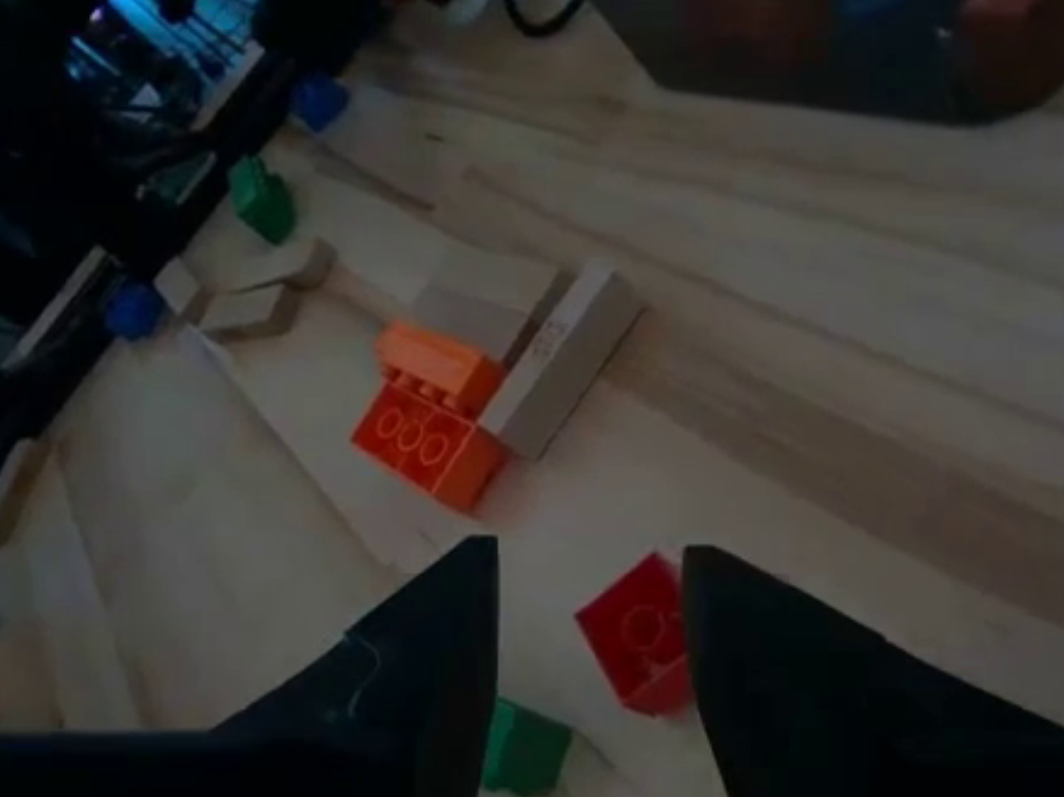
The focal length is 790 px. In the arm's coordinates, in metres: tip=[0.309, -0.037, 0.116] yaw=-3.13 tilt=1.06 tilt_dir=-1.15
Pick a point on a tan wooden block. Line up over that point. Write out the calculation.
Tan wooden block: at (584, 329)
Going straight down, the gripper lands at: (865, 727)
Offset right in the picture ~ -0.063 m
Offset up in the picture ~ 0.145 m
Picture right, in the arm's axes = (cos(yaw), sin(yaw)) = (cos(-3.13), sin(-3.13)) = (-1.000, -0.012)
Picture up, in the arm's axes = (-sin(yaw), cos(yaw)) = (0.012, -1.000)
Move = offset right * picture right + offset up * picture up = -0.063 * (-1.000, -0.012) + 0.145 * (0.012, -1.000) = (0.065, -0.144) m
Goal = tip + move = (0.309, -0.037) + (0.065, -0.144) = (0.374, -0.181) m
Length of the move = sqrt(0.065**2 + (-0.144)**2) = 0.158 m
Lined up before moving (within 0.02 m)? 0.158 >= 0.02, so no
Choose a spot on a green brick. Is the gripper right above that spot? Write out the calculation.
Green brick: at (530, 739)
Going straight down, the gripper lands at: (865, 727)
Offset right in the picture ~ -0.087 m
Offset up in the picture ~ 0.003 m
Picture right, in the arm's axes = (cos(yaw), sin(yaw)) = (cos(-3.13), sin(-3.13)) = (-1.000, -0.012)
Picture up, in the arm's axes = (-sin(yaw), cos(yaw)) = (0.012, -1.000)
Move = offset right * picture right + offset up * picture up = -0.087 * (-1.000, -0.012) + 0.003 * (0.012, -1.000) = (0.087, -0.002) m
Goal = tip + move = (0.309, -0.037) + (0.087, -0.002) = (0.396, -0.039) m
Length of the move = sqrt(0.087**2 + (-0.002)**2) = 0.087 m
Lined up (within 0.02 m)? 0.087 >= 0.02, so no
